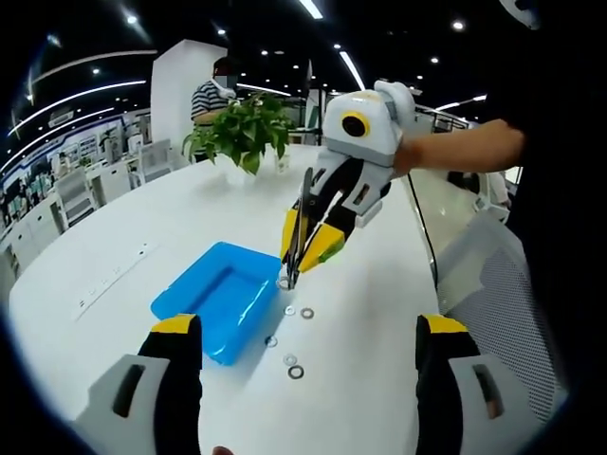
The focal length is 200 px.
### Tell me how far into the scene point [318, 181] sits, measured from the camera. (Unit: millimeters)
Roughly 197 millimeters.

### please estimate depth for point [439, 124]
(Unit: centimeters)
Roughly 443.8 centimeters.

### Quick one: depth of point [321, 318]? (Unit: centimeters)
Roughly 26.0 centimeters.

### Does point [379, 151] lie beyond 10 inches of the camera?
No.

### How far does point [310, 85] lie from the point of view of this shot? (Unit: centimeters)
Roughly 159.4 centimeters.

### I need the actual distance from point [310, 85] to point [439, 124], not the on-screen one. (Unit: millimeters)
Roughly 5118 millimeters.

